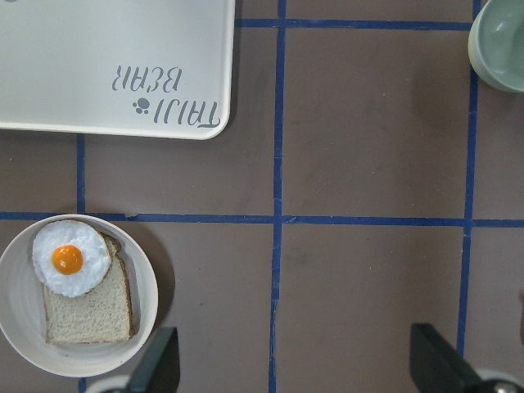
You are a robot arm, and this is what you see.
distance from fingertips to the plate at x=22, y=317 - 448 millimetres.
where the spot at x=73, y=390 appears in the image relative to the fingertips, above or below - Below.
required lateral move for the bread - Left.
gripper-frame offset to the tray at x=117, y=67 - 189 millimetres to the left, 179 millimetres up, 320 millimetres forward.
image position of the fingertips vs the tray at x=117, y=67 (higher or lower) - Lower.
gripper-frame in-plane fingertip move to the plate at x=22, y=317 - 312 millimetres to the left, 126 millimetres down.
